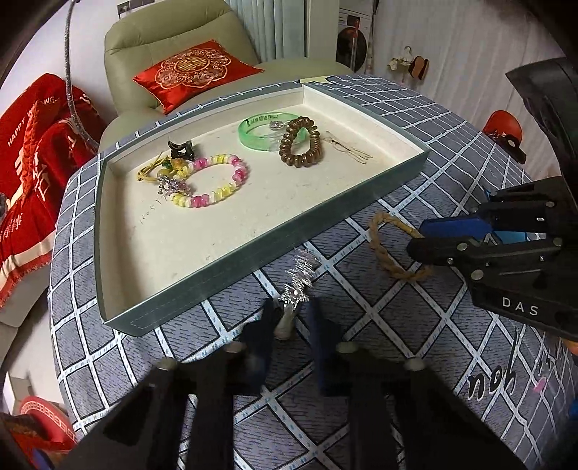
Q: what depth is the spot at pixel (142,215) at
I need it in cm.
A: approximately 16.7 centimeters
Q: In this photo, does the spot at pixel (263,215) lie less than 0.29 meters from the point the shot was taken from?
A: yes
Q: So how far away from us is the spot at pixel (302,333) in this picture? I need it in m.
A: approximately 0.121 meters
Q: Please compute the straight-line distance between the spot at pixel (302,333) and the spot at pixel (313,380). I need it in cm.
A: approximately 2.8 centimeters
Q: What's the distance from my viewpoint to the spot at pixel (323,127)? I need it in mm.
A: approximately 243 millimeters
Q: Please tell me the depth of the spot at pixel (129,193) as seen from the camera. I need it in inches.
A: approximately 7.3 inches
